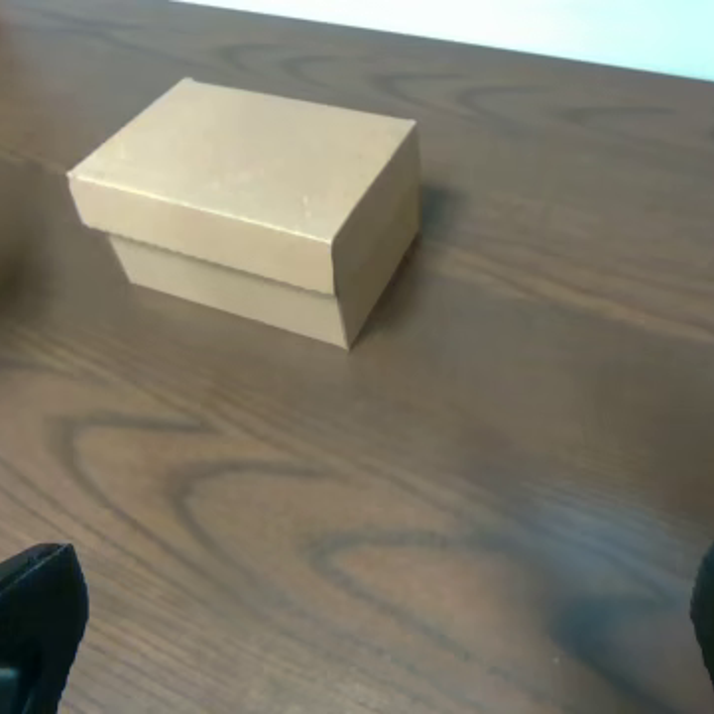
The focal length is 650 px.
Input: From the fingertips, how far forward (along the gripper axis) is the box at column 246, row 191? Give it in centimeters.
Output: 33.2 centimeters along the approach axis.
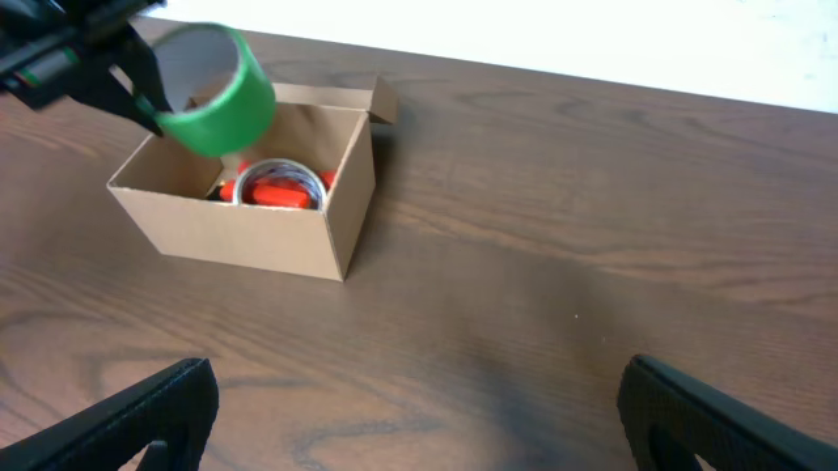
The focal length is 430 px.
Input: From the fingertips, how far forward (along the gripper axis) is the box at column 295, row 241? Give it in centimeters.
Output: 25.1 centimeters along the approach axis.
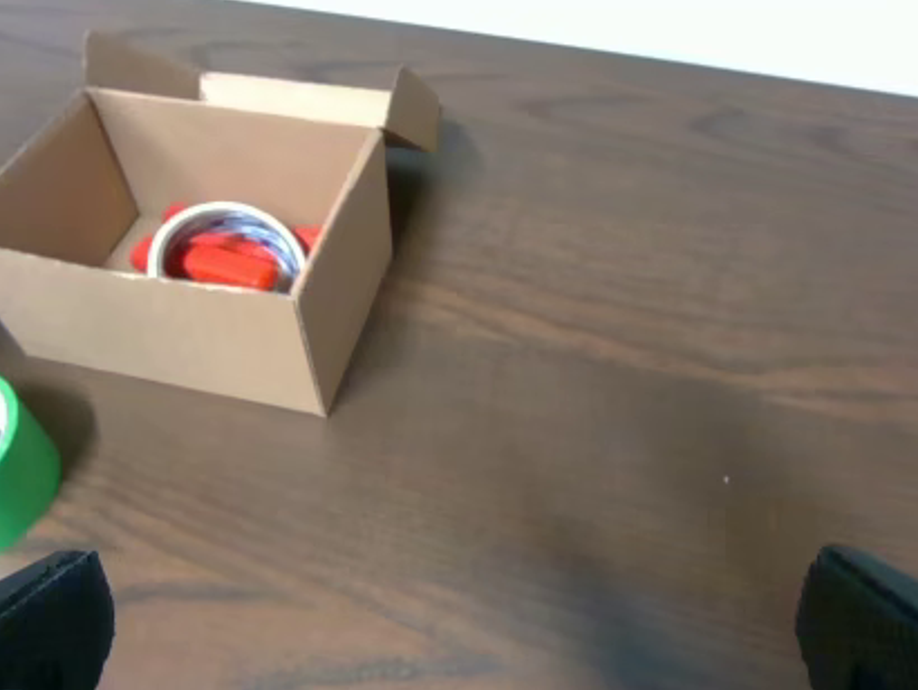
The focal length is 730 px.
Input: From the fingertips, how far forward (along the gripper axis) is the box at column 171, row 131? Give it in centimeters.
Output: 37.3 centimeters along the approach axis.
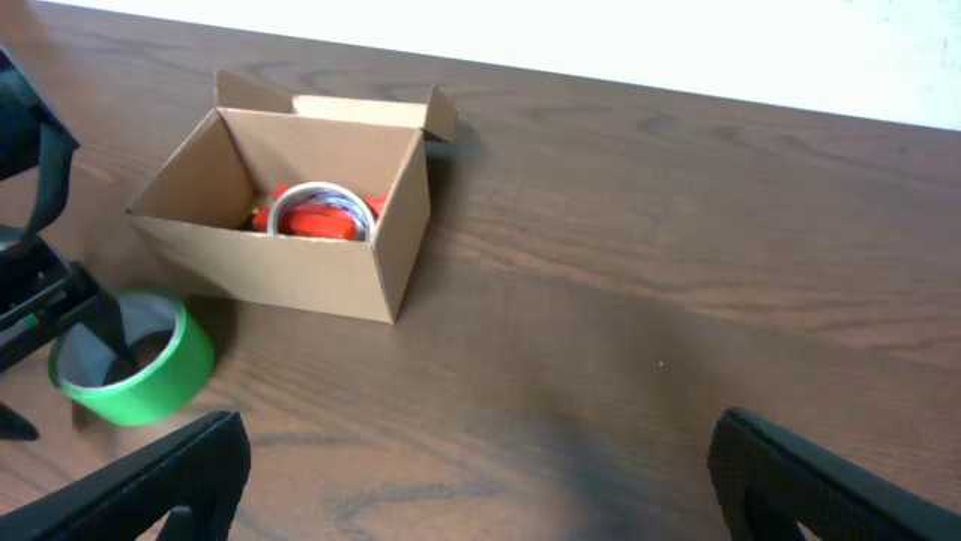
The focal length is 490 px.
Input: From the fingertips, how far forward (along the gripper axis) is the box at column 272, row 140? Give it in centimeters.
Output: 38.3 centimeters along the approach axis.
